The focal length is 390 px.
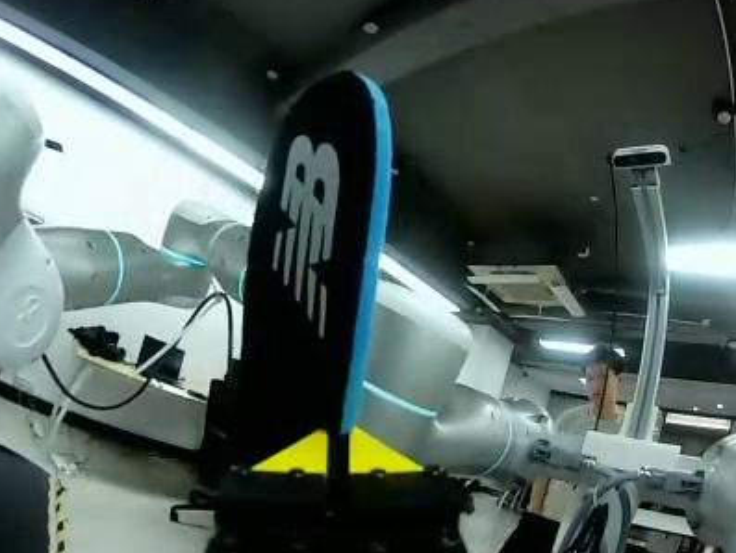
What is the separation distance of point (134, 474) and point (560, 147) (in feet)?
12.807

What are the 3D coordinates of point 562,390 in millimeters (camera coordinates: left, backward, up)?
(-3048, -5340, -1712)

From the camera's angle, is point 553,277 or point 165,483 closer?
point 165,483

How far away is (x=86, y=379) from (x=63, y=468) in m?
0.765

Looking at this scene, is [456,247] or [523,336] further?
[523,336]

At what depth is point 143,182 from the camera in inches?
104.46

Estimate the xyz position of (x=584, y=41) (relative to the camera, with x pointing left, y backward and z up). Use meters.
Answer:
(-1.257, -1.667, 1.327)

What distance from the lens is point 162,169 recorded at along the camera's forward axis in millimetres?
2760

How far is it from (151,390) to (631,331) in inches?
200.28

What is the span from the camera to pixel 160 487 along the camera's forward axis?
7.181ft

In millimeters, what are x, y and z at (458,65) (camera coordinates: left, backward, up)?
(-622, -2269, 1386)

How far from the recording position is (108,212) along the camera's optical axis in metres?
2.463

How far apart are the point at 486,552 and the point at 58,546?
3.468 metres

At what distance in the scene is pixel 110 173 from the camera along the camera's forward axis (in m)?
2.470

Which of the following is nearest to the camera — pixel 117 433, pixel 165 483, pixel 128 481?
pixel 128 481

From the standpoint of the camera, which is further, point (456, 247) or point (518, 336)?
point (518, 336)

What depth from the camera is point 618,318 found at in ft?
12.632

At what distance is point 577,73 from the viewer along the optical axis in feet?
6.248

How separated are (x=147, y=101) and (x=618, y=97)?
320.2 cm

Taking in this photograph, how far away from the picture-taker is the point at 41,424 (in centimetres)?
199.2

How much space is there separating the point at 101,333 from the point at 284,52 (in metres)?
2.429

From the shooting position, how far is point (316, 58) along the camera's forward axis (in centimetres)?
247.2

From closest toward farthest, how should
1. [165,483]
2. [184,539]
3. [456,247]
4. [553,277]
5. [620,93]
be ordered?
[184,539], [620,93], [165,483], [553,277], [456,247]
